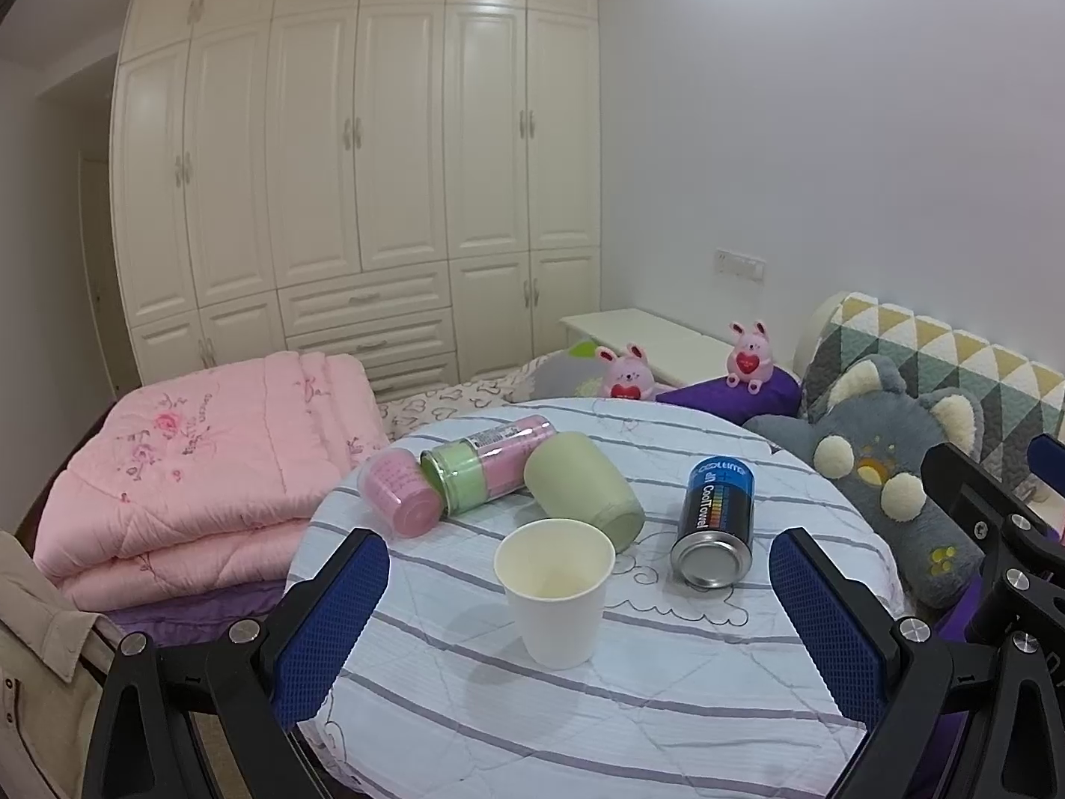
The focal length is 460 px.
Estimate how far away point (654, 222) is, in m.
1.860
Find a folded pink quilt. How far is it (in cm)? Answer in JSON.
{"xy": [197, 469], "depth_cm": 71.5}
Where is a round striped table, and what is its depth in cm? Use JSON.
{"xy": [586, 716], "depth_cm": 23.8}
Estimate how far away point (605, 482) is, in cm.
38.2
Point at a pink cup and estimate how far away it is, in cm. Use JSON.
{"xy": [401, 493], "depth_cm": 38.3}
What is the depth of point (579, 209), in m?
2.159
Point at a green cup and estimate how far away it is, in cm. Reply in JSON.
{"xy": [584, 489], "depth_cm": 37.7}
